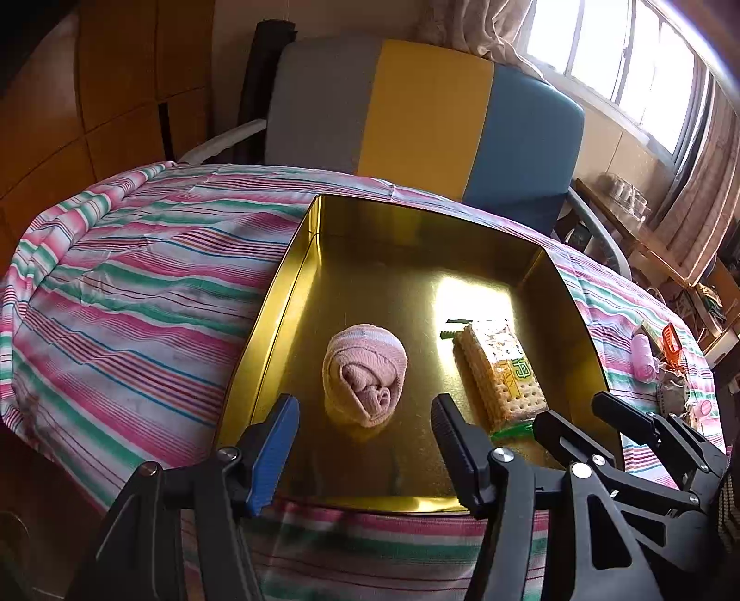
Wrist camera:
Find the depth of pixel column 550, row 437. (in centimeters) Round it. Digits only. 11
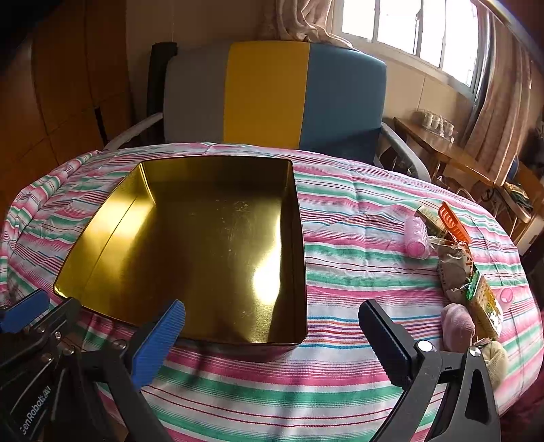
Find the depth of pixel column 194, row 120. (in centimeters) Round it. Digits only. 90
